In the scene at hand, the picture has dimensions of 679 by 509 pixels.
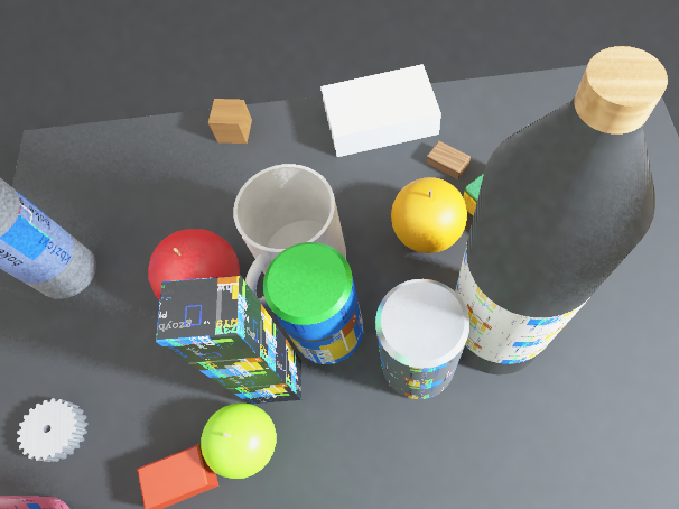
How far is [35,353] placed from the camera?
1.693ft

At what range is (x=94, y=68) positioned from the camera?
5.656ft

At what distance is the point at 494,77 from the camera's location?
0.604 meters

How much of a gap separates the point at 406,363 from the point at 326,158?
0.970 ft

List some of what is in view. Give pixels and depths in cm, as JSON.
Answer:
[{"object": "block", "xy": [175, 479], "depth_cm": 42.1}, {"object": "can", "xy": [420, 336], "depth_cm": 35.4}, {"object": "cube", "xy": [230, 121], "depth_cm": 57.3}, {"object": "mug", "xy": [285, 215], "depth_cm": 52.9}]

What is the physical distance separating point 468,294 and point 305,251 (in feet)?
0.407

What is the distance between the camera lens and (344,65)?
5.329 feet

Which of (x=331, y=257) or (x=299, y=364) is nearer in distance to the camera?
(x=331, y=257)

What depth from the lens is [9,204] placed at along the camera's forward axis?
0.437m

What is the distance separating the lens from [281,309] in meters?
0.375

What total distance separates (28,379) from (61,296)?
0.082m

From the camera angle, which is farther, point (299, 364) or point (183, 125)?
point (183, 125)

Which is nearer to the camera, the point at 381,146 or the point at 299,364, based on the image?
the point at 299,364

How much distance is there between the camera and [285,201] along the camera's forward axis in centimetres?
50.8

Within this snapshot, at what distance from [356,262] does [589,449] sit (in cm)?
26.7

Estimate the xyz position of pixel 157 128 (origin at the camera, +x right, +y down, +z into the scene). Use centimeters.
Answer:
(-20.6, -14.3, 62.3)

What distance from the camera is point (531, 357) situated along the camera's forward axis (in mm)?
414

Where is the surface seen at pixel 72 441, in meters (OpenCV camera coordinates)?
(-0.231, 0.162, 0.464)
